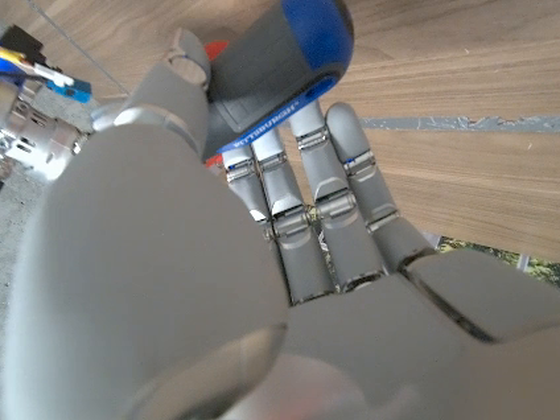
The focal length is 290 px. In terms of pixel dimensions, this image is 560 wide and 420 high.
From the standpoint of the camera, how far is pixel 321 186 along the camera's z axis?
0.411 feet

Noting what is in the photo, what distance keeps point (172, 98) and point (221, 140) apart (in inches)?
1.44

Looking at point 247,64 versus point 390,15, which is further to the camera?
point 390,15

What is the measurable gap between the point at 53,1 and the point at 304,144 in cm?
58.2

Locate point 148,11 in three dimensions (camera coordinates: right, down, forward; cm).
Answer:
(-17.1, -23.6, 38.5)

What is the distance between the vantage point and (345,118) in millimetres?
133

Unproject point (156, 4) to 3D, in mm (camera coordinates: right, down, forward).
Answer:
(-153, -232, 368)

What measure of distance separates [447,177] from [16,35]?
1.468 feet

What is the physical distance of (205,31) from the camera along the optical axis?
0.365 m

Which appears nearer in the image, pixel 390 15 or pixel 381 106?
pixel 390 15

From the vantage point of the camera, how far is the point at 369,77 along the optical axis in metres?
0.307

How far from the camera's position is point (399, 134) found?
1.167 ft

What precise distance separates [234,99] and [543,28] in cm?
22.8

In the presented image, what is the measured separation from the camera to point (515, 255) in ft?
1.486

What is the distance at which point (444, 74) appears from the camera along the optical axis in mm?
267

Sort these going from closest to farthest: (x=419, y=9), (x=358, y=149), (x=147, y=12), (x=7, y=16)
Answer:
(x=358, y=149) → (x=419, y=9) → (x=147, y=12) → (x=7, y=16)

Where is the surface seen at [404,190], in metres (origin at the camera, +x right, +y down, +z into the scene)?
(0.189, -0.026, 0.453)

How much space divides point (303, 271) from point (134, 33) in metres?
0.477

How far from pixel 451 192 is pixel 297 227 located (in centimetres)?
35.3

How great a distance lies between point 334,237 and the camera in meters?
0.115

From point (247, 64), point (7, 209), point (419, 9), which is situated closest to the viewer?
point (247, 64)

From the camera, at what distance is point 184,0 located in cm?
34.0

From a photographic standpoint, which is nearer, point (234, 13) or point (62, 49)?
point (234, 13)
